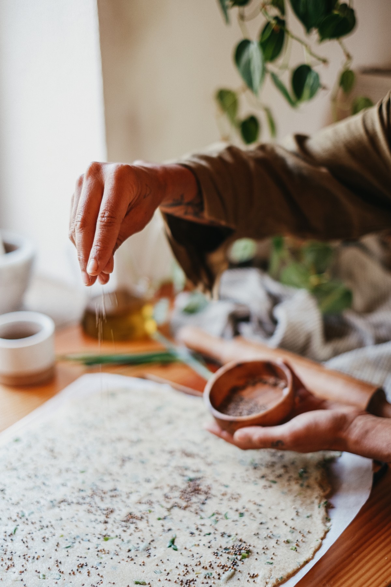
what's the real distance the glass jar of olive oil near (119, 317) to the wooden bowl near (250, 394)
Answer:
299 mm
Which is closer to where the photo was taken from, the wooden bowl near (250, 394) or the point at (174, 379)?
Answer:
the wooden bowl near (250, 394)
So how far is the point at (359, 185) from the green heart-shaped leaf near (250, 64)?
Answer:
218 mm
Checking: how far is the glass jar of olive oil near (119, 317) from my camera right now?
Answer:
1140 mm
